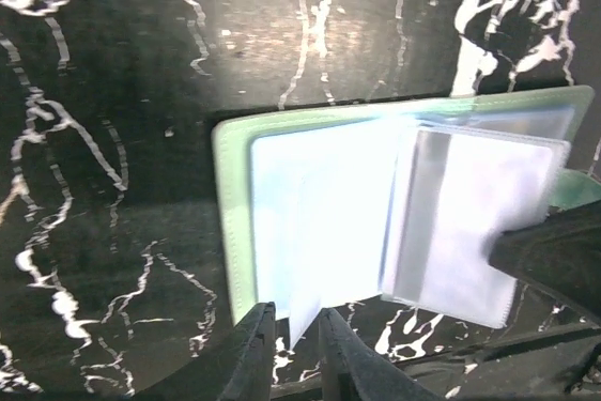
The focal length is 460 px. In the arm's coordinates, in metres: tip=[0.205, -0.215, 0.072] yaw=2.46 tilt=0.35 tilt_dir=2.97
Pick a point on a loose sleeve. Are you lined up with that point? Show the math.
Loose sleeve: pixel (327, 230)
Where the gripper would land: (255, 221)
Error right in the image ≈ 0.031 m
Error up in the image ≈ -0.011 m
Image right, in the arm's axes = (cos(yaw), sin(yaw)) = (cos(2.46), sin(2.46)) = (-0.777, 0.630)
Image up, in the arm's axes = (-sin(yaw), cos(yaw)) = (-0.630, -0.777)
Move = error right × image right + error up × image up = 0.031 × (-0.777, 0.630) + (-0.011) × (-0.630, -0.777) = (-0.017, 0.028) m
Goal = tip + move = (0.205, -0.215) + (-0.017, 0.028) = (0.188, -0.187) m
Length of the move = √((-0.017)² + 0.028²) = 0.033 m
Lined up (within 0.02 m)? 0.033 ≥ 0.02, so no
